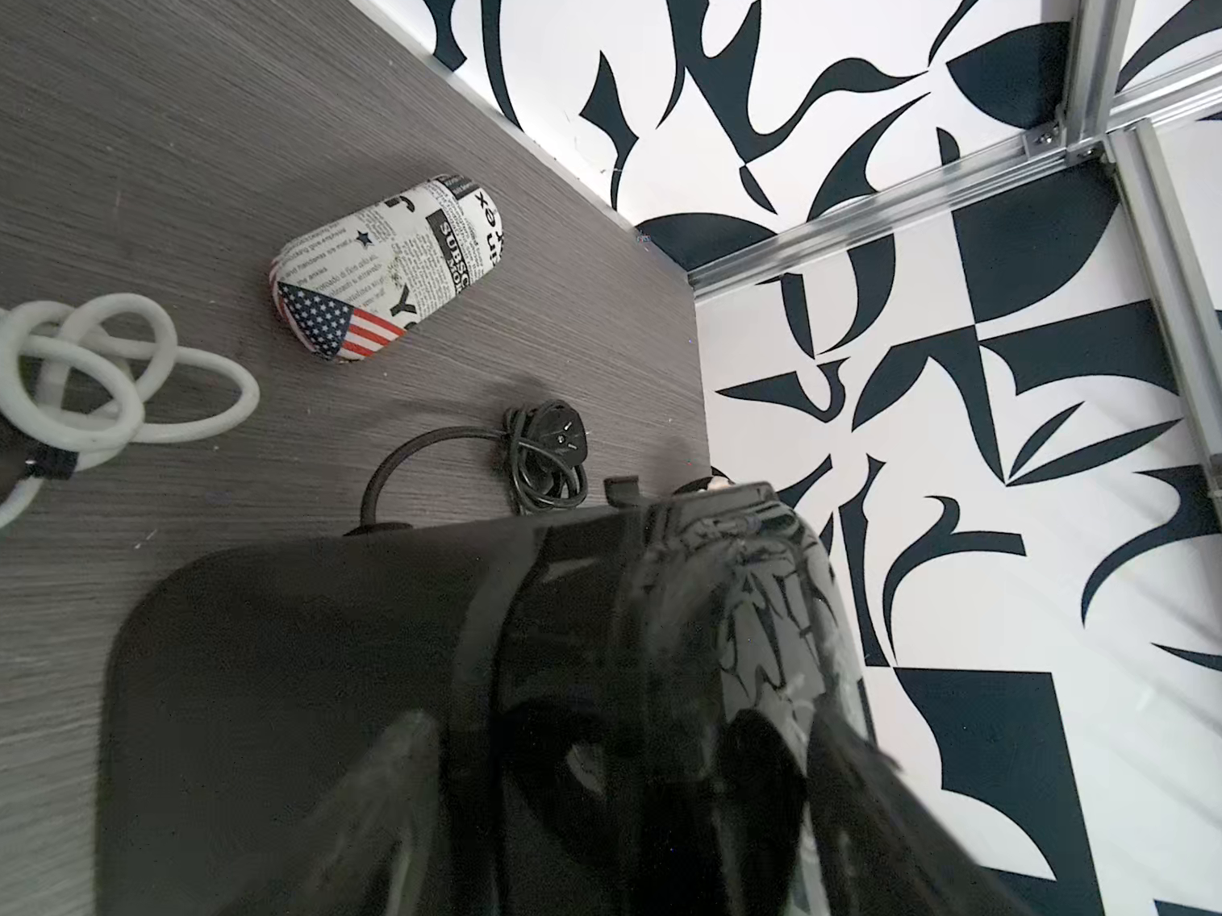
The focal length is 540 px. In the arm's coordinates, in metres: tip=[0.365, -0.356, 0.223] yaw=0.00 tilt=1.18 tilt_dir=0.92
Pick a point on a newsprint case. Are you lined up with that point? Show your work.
Newsprint case: at (388, 267)
Spot straight below the gripper: (608, 747)
Offset right in the picture ~ 0.041 m (measured parallel to the ground, though from here the point appears left of the landing spot)
Offset up in the picture ~ 0.193 m
Picture right, in the arm's axes = (cos(yaw), sin(yaw)) = (cos(0.00), sin(0.00)) = (1.000, 0.000)
Picture up, in the arm's axes = (-sin(yaw), cos(yaw)) = (0.000, 1.000)
Move = offset right * picture right + offset up * picture up = 0.041 * (1.000, 0.000) + 0.193 * (0.000, 1.000) = (0.041, 0.193) m
Target = tip + move = (0.365, -0.356) + (0.041, 0.193) = (0.406, -0.163) m
Length of the move = sqrt(0.041**2 + 0.193**2) = 0.197 m
Lined up (within 0.02 m)? 0.197 >= 0.02, so no
